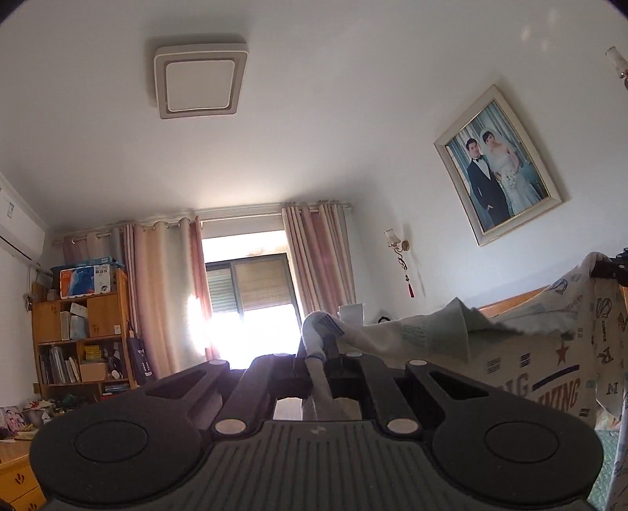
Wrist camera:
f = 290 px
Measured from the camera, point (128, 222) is 242.6 cm away.
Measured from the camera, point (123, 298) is 202.8 cm away.
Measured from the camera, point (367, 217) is 307.0 cm away.
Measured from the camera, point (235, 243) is 301.2 cm away.
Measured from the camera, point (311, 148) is 213.4 cm away.
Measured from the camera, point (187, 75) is 106.8 cm away.
